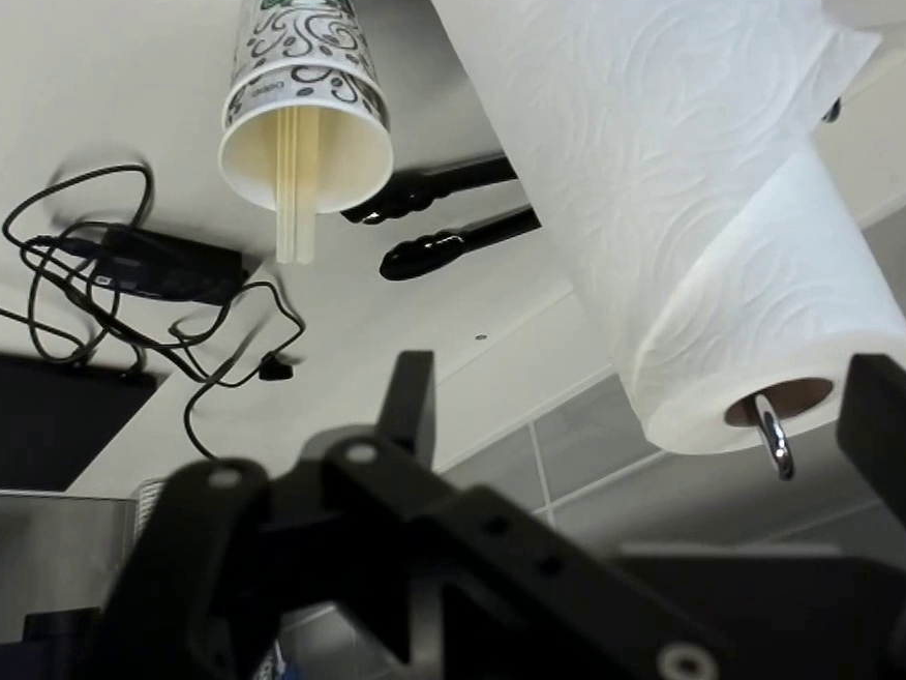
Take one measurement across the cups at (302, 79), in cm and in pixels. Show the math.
Real span ~ 7.2 cm
Opposite edges: (232, 75), (378, 84)
Span in pixels = sqrt((378 - 232)**2 + (84 - 75)**2) = 146 px
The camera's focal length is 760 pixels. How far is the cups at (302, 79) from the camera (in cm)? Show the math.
Distance = focal length * real span / span in pixels = 760 * 7.2 / 146 = 37.5 cm
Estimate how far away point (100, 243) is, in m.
0.622
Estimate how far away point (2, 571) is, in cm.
104.5
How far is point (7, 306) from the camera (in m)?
0.682
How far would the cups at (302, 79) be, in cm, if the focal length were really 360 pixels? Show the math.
Distance = focal length * real span / span in pixels = 360 * 7.2 / 146 = 17.8 cm
